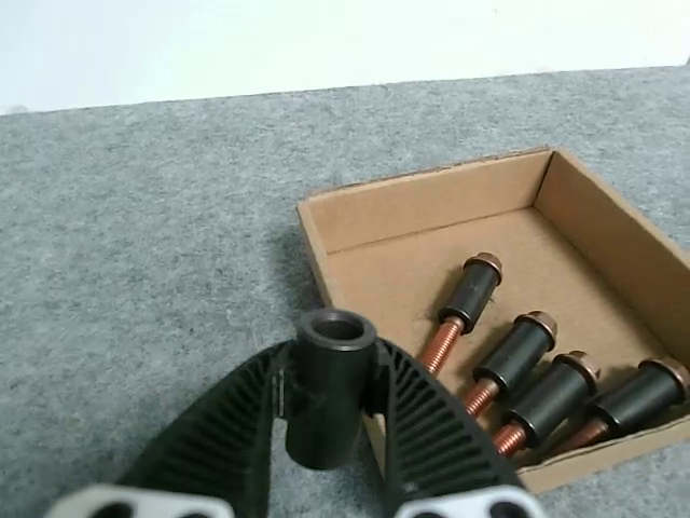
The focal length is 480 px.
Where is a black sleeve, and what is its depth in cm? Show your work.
Location: (328, 380)
Edge pixels: (284, 377), (364, 399)
Size in pixels = √((364 − 284)² + (399 − 377)²) = 83 px
Physical size ≈ 1.9 cm
Distance = focal length × physical size / size in pixels = 480 × 1.9 / 83 = 11.0 cm
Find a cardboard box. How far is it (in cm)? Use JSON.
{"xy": [421, 192], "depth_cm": 26.4}
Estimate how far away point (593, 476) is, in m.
0.185
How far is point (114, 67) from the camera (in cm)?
38.8
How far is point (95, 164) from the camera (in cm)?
34.3
